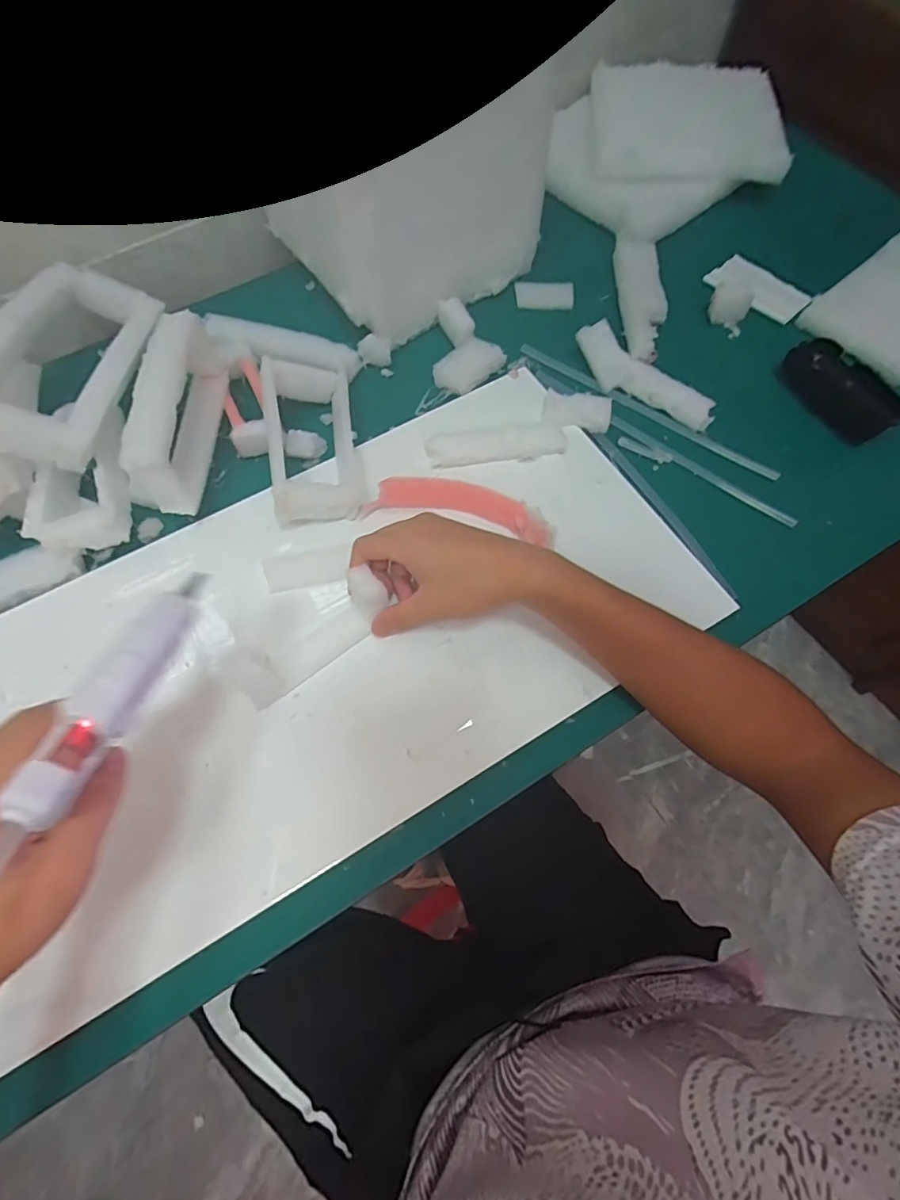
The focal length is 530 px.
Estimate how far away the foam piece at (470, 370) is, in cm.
51.5
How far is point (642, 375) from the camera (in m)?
0.483
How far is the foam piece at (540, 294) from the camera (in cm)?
56.2
